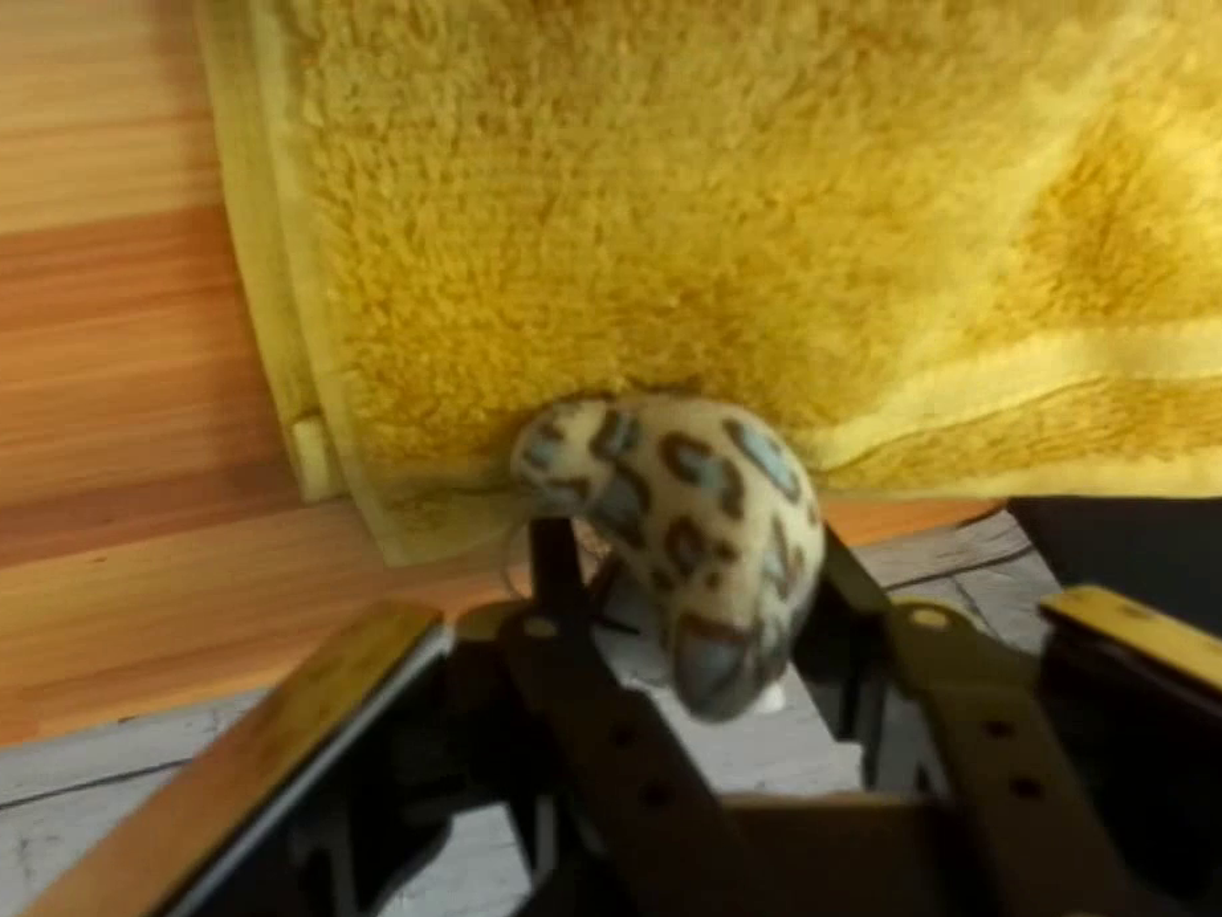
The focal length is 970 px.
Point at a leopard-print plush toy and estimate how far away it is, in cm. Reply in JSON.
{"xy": [705, 516], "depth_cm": 13.1}
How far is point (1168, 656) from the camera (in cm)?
11.2
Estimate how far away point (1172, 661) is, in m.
0.111
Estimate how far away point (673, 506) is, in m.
0.134
